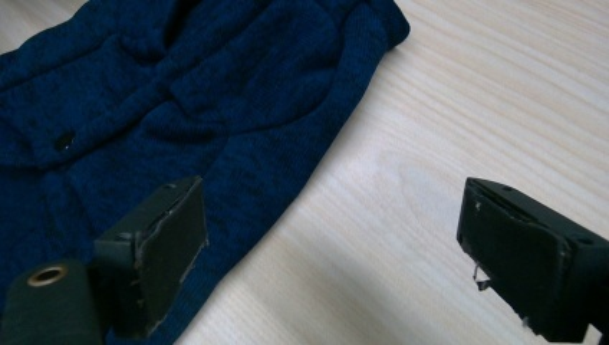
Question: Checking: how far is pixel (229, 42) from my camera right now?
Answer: 0.166 m

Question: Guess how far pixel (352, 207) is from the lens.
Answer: 0.162 m

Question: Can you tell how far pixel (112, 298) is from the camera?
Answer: 0.063 m

